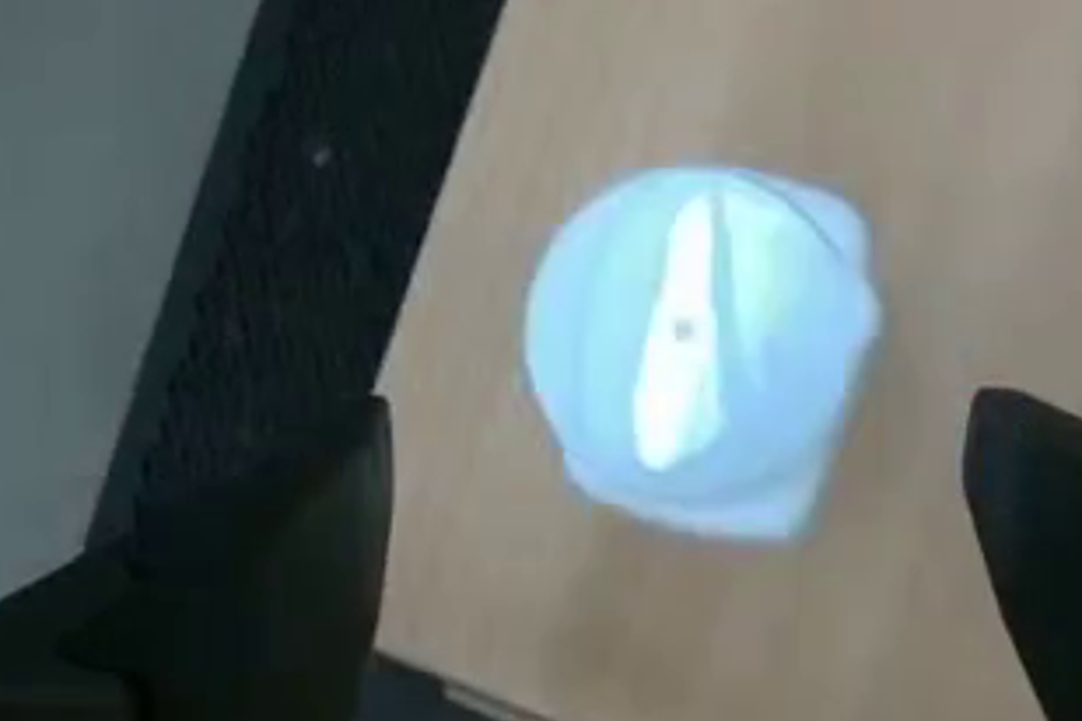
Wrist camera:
the white bottle depth from viewpoint - 0.127 meters
the white bottle span across - 0.039 meters
